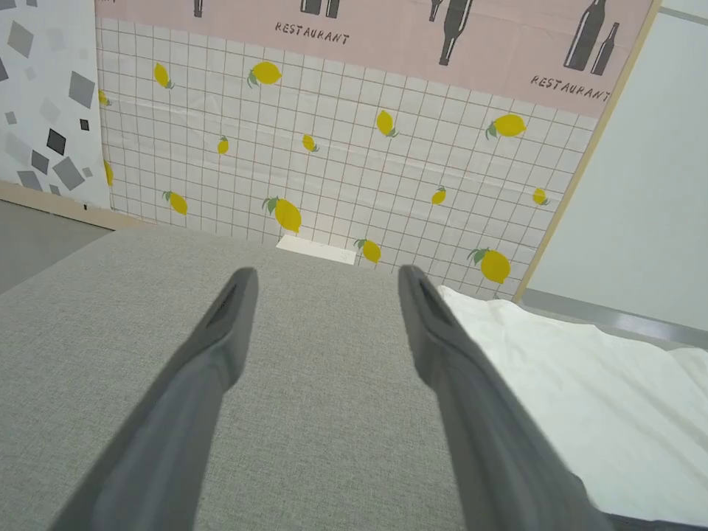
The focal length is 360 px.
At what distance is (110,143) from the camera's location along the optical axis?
98.5 centimetres

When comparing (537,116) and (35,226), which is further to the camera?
(35,226)

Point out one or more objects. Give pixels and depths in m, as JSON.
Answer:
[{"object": "white cloth", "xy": [581, 398], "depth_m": 0.378}]

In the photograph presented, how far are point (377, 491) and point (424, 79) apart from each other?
0.845 meters

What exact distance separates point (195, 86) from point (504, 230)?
899 mm

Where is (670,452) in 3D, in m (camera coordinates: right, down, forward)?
(0.280, 0.166, 0.341)

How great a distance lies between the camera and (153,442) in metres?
0.058

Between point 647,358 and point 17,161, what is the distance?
1646mm

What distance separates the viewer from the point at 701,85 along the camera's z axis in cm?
93.8

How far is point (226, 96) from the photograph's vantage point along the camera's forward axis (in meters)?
0.895

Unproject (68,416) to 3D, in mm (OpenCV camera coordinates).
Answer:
(-206, 110, 239)

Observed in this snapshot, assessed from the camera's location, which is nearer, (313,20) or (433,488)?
(433,488)

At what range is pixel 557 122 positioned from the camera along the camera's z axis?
861 mm

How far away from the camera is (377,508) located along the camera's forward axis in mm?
244

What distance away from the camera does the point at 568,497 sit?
0.057m

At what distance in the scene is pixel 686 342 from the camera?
1305 millimetres

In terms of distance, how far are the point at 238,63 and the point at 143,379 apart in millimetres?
839

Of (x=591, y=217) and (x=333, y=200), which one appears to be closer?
(x=333, y=200)
